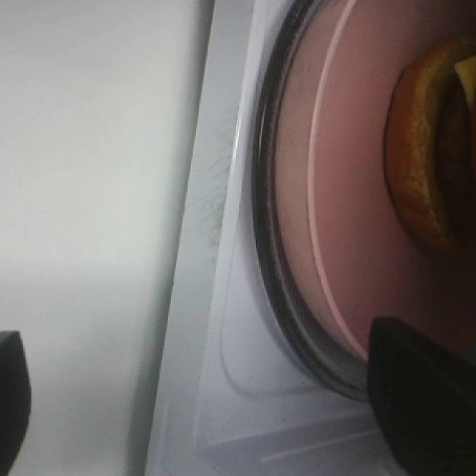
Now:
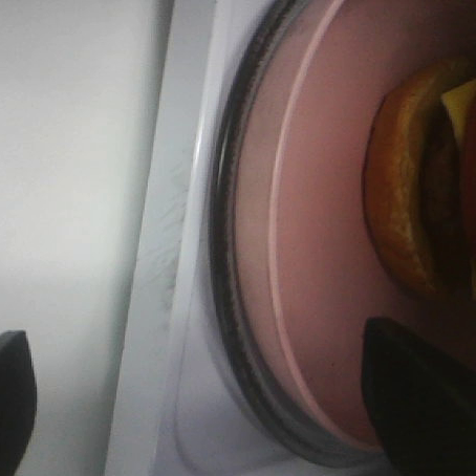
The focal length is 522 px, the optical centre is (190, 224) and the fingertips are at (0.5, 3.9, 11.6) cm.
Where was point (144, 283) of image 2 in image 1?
[192, 227]
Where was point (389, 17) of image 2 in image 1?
out of view
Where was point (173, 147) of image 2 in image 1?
[218, 109]
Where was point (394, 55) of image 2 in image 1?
[412, 31]
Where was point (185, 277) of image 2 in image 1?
[230, 219]
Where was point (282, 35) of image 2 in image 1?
[314, 10]
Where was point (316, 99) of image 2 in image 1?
[343, 69]
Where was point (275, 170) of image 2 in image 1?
[312, 124]
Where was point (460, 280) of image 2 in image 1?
[471, 233]
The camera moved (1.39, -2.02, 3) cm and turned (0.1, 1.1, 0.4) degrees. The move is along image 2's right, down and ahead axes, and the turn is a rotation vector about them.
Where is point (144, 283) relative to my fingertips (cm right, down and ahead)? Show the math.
In image 1: (192, 227)
Lens distortion: small
Without the rotation = (192, 227) rotated by (-0.1, -1.1, -0.4) degrees = (182, 228)
Shift in y = 228 - 283 = -55 px
Pixels from centre = 228 - 224 = 4 px
Depth = (focal length · move down - pixels from centre · move ahead) / shift = (522 · (-2.02) - 4 · 3) / (-55) = (-1054.44 - 12) / (-55) = -1066.44 / (-55) = 19.4 cm
Right of the camera = (x - centre x) · depth / focal length = (144 - 190) · 19.4 / 522 = -1.7 cm
Down from the camera = (y - centre y) · depth / focal length = (283 - 224) · 19.4 / 522 = 2.2 cm
Offset = (right, down, depth) - fingertips = (-1.7, 2.2, 19.4) - (0.5, 3.9, 11.6) = (-2.2, -1.7, 7.8) cm
Would the fingertips close on that exact spot? no
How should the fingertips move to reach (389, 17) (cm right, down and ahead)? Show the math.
In image 1: out of view, so can't triangulate
Estimated depth ≈ 22.3 cm
Right of the camera ≈ 8.4 cm
Down from the camera ≈ -8.7 cm
Offset = (right, down, depth) - fingertips = (8.4, -8.7, 22.3) - (0.5, 3.9, 11.6) = (7.9, -12.6, 10.7) cm
Would the fingertips close on that exact spot? no
